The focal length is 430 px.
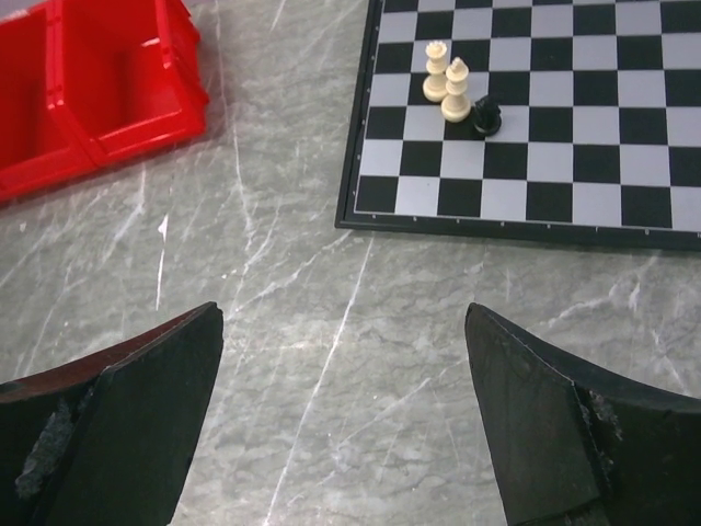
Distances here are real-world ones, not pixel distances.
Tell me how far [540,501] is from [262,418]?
1.023ft

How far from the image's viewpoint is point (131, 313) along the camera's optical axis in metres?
0.415

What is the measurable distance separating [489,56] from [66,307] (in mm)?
479

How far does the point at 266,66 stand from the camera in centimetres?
46.6

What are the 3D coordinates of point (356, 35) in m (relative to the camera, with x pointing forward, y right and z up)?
(0.454, -0.003, 0.239)

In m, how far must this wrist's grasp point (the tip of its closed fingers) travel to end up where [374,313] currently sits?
0.223

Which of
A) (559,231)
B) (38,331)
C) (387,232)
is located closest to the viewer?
(559,231)

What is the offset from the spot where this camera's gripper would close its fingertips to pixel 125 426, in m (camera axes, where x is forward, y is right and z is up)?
(-0.062, -0.043, -0.016)

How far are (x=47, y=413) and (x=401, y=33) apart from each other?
43.9 cm

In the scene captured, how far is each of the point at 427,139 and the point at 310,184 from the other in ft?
0.387

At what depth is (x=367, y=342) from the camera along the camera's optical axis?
1.196ft

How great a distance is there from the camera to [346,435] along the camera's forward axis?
347 mm

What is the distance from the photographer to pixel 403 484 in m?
0.329

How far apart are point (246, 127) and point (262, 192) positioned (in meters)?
0.079

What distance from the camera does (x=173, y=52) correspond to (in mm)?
399

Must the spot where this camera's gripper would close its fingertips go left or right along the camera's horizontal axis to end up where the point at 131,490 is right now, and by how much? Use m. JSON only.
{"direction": "left", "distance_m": 0.043}

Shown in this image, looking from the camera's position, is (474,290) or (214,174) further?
(214,174)

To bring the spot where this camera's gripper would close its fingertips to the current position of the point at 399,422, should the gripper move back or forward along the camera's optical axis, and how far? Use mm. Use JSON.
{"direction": "forward", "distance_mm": 193}

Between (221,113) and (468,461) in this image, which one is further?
(221,113)

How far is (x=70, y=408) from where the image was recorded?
71mm

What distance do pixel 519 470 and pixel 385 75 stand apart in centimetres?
38.4

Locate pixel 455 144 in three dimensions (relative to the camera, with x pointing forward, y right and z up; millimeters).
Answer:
(376, 84, 102)

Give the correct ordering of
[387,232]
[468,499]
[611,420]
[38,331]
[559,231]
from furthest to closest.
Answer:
[38,331], [387,232], [559,231], [468,499], [611,420]

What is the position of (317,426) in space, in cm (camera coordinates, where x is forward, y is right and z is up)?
(35.3, -3.4, -13.6)

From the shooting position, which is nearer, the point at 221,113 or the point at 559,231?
the point at 559,231

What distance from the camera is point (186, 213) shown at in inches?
17.11

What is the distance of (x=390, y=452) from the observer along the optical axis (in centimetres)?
33.8
